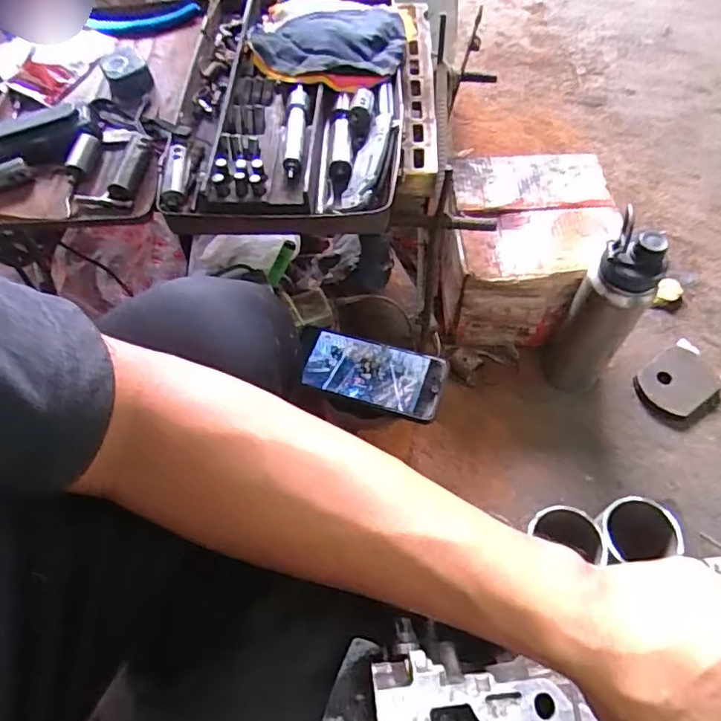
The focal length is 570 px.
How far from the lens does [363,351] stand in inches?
23.90

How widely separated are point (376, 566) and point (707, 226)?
96.9cm

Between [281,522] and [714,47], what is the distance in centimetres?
139.5

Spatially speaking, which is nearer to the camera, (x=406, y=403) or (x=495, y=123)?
(x=406, y=403)

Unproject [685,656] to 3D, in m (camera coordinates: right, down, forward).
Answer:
(0.143, 0.130, 0.249)

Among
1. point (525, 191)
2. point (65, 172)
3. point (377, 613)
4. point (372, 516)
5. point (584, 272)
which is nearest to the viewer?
point (372, 516)

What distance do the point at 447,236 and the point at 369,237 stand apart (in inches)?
11.96

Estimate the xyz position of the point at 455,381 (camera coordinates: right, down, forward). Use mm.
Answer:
(138, 31, 827)

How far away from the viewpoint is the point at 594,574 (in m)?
0.277

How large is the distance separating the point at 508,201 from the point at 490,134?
0.388m

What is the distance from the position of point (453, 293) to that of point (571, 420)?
0.242 metres

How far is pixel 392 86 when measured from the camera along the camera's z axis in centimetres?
58.2

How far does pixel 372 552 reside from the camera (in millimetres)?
260

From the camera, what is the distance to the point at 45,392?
0.223 m

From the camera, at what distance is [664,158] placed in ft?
3.428

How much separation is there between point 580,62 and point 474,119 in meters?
0.292

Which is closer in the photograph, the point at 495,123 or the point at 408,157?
the point at 408,157

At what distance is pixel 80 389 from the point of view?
9.23 inches

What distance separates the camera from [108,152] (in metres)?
0.561

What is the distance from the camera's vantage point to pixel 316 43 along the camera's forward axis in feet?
1.851

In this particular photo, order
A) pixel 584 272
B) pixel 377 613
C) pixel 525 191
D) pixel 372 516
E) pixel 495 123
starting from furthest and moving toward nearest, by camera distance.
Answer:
1. pixel 495 123
2. pixel 525 191
3. pixel 584 272
4. pixel 377 613
5. pixel 372 516

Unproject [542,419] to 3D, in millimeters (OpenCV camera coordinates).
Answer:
(257, 83, 800)

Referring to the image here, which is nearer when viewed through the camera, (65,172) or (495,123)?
(65,172)
